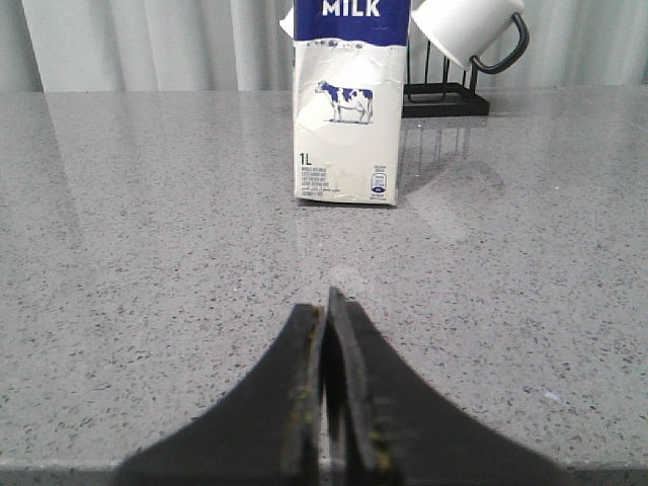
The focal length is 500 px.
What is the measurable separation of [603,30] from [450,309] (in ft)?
2.21

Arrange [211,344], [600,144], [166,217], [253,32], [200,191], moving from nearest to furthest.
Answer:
[211,344], [166,217], [200,191], [600,144], [253,32]

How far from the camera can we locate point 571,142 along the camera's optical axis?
492 millimetres

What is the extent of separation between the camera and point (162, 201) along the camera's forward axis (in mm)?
379

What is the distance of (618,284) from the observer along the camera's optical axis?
0.27 metres

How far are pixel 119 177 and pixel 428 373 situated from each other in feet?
1.07

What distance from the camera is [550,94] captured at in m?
0.69

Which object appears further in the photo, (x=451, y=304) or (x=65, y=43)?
(x=65, y=43)

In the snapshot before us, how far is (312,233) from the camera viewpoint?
32.6 centimetres

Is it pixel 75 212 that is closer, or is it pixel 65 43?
pixel 75 212

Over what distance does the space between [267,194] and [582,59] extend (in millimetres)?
601

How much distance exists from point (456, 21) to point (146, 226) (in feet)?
1.23

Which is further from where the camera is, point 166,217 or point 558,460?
point 166,217

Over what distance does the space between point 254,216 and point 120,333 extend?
136 millimetres

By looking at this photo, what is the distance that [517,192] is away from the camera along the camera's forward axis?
380mm

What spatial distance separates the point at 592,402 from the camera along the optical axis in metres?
0.19

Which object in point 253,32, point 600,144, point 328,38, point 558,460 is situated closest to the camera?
point 558,460

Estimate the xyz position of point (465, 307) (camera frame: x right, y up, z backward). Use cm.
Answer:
(7.0, -4.4, -25.0)

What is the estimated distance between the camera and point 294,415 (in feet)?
0.23

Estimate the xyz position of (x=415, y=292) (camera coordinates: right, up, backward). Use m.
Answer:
(0.048, -0.038, -0.263)

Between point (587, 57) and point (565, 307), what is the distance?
24.97 inches

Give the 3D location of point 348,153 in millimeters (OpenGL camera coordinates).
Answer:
(17, 46, -343)

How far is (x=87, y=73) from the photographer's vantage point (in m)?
0.74
